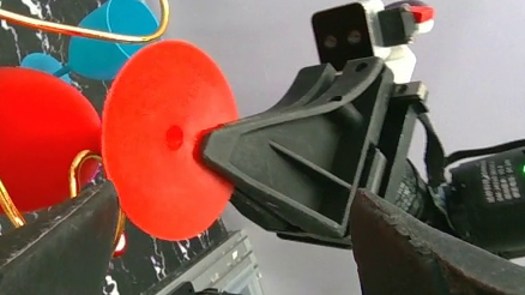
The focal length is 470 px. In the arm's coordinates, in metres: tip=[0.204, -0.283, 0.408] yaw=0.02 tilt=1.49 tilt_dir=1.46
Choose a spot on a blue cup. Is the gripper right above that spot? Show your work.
Blue cup: pixel (124, 14)
Spot straight below the gripper: (156, 216)
Gap right in the image ≈ 0.134 m (measured parallel to the ground, though from here the point appears left of the landing spot)
Gap up in the image ≈ 0.332 m
Image right, in the arm's axes = (cos(yaw), sin(yaw)) = (cos(0.02), sin(0.02)) = (1.000, 0.020)
Image up, in the arm's axes = (-sin(yaw), cos(yaw)) = (-0.020, 1.000)
Move = gap right · image right + gap up · image up = 0.134 · (1.000, 0.020) + 0.332 · (-0.020, 1.000) = (0.127, 0.335) m
Target = tip + move = (0.204, -0.283) + (0.127, 0.335) = (0.331, 0.052) m
Distance to move = √(0.127² + 0.335²) = 0.358 m
Lined up (within 0.02 m)? 0.358 ≥ 0.02, so no
